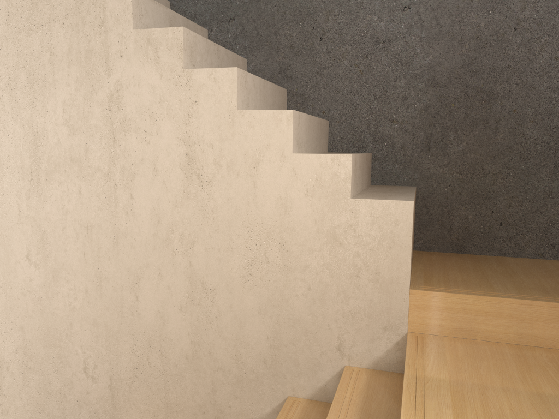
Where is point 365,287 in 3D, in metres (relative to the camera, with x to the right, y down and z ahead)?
(0.36, 0.32, 2.01)

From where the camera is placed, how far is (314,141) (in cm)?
244

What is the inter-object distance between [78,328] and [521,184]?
2.40 meters

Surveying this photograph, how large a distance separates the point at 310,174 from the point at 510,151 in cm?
120

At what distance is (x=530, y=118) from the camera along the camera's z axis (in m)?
2.48

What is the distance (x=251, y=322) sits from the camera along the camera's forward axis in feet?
7.14

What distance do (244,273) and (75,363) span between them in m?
1.07

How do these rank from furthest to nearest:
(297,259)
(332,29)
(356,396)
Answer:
(332,29) → (297,259) → (356,396)

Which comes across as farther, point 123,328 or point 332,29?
point 332,29

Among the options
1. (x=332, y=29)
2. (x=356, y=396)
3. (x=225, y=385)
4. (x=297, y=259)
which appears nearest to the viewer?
(x=356, y=396)

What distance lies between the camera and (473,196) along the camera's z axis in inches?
102

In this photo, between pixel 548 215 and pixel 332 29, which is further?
pixel 332 29

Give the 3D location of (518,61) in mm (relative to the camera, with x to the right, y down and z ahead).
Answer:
(1216, -752, 2465)

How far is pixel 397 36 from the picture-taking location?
2614 millimetres

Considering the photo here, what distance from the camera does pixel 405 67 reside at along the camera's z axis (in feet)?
8.59

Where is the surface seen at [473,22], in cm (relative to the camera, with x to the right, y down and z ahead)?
(100, -97, 250)

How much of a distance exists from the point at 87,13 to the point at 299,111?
1.21m

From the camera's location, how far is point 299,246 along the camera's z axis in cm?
207

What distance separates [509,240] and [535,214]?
7.5 inches

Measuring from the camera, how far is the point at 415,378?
1.59m

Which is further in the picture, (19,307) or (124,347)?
(19,307)

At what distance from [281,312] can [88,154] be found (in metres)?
1.18

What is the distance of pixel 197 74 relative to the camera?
2.11m
